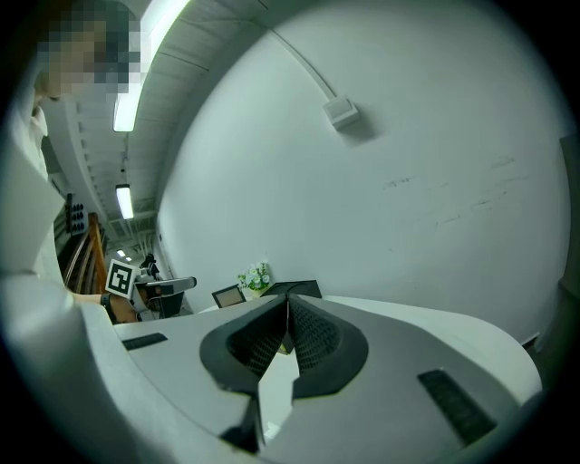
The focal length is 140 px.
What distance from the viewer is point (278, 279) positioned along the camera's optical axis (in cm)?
61.9

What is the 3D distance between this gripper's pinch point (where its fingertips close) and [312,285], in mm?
403

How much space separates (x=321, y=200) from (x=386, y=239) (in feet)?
0.771

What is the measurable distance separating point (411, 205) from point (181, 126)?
1756mm

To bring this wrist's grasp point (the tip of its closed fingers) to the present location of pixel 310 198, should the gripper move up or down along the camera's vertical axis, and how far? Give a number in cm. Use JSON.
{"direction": "up", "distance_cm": 16.3}

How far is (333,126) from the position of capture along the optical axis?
14.12 inches

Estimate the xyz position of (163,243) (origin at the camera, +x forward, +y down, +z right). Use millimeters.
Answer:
(2061, 244, -2437)

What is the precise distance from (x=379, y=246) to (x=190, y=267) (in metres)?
1.750

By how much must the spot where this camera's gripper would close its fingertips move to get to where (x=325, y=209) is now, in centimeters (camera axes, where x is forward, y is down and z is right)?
(33.0, -12.1, 12.0)

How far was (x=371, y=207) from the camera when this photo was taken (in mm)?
362

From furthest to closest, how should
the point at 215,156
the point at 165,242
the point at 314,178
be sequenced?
1. the point at 165,242
2. the point at 215,156
3. the point at 314,178

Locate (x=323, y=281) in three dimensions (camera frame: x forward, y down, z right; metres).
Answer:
(0.495, 0.193, 0.124)

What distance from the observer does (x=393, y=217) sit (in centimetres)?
33.4

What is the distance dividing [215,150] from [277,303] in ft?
2.927

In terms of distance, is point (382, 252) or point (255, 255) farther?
point (255, 255)

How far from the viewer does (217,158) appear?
68.0 cm

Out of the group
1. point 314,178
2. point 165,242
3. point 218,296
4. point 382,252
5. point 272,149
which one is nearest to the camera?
point 382,252

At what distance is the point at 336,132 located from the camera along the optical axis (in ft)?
1.179

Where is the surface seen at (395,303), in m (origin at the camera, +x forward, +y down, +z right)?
(0.360, 0.241, 0.346)

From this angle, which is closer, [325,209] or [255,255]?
[325,209]

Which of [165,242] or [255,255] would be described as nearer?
[255,255]

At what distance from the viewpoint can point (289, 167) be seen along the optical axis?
18.41 inches

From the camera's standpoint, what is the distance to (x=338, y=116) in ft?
1.030

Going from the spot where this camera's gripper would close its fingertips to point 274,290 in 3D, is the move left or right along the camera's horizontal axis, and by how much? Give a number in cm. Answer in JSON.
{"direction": "left", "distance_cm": 6.2}

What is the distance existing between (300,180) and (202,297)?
5.686 ft

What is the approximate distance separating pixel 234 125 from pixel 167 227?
1.947 meters

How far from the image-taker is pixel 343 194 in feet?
1.298
